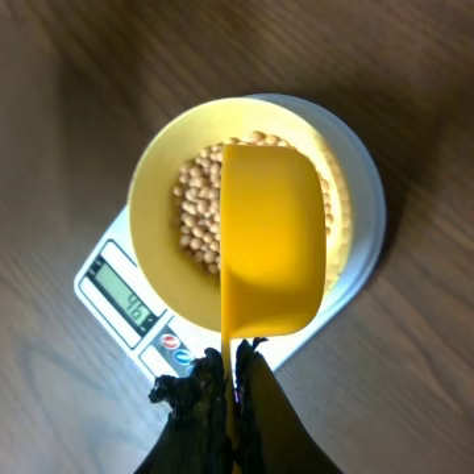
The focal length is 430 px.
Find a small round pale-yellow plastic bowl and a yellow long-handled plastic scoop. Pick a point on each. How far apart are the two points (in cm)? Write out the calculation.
Small round pale-yellow plastic bowl: pixel (223, 119), depth ≈ 22.6 cm
Yellow long-handled plastic scoop: pixel (292, 245), depth ≈ 9.4 cm
Offset across the image ≈ 6.5 cm
Depth offset = 22.6 - 9.4 = 13.2 cm
Distance = √(offset across the image² + depth offset²) = √(6.5² + 13.2²) = 14.7 cm
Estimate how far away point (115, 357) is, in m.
0.343
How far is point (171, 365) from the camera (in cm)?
30.6
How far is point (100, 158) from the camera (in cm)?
33.7
